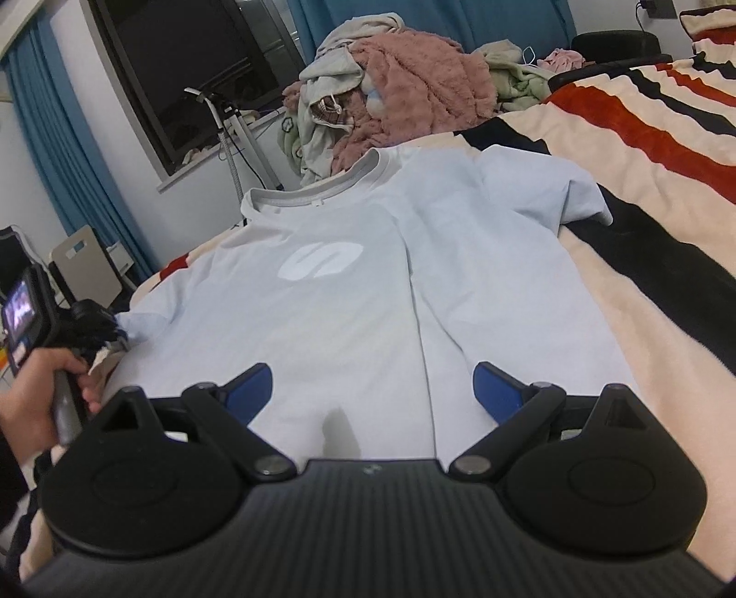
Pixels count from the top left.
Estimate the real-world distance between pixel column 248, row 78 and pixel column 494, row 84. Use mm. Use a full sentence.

The vector from pixel column 248, row 78 to pixel column 494, row 84 has a length of 1260 mm.

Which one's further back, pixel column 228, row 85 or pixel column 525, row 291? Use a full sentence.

As for pixel column 228, row 85 and pixel column 525, row 291, the farther away is pixel column 228, row 85.

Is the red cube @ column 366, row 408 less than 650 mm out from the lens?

No red cube in view, so I can't say.

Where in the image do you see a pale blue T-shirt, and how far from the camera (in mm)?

column 349, row 285, 309 mm

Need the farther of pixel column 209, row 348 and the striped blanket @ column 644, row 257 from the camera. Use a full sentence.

Of pixel column 209, row 348 and the striped blanket @ column 644, row 257, the one with the larger depth is pixel column 209, row 348.

